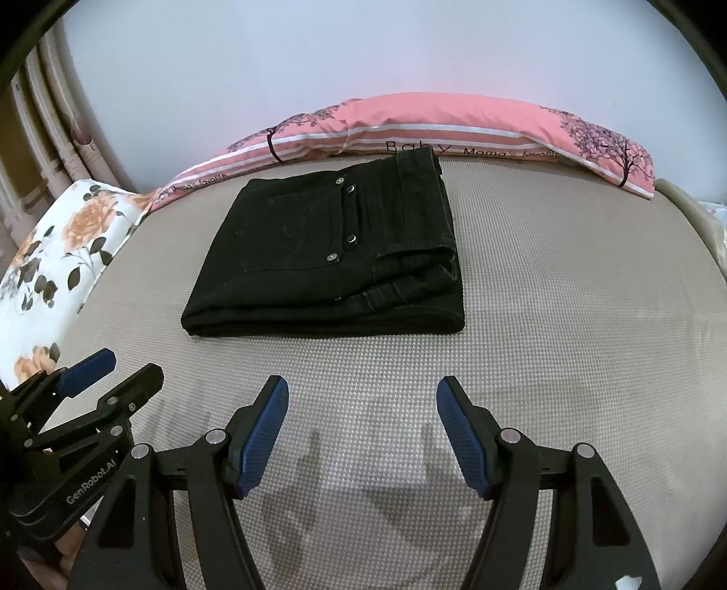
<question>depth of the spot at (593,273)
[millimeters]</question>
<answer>~203 millimetres.</answer>
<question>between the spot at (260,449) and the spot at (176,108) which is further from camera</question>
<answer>The spot at (176,108).</answer>
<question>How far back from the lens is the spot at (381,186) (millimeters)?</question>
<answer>~249 millimetres.</answer>
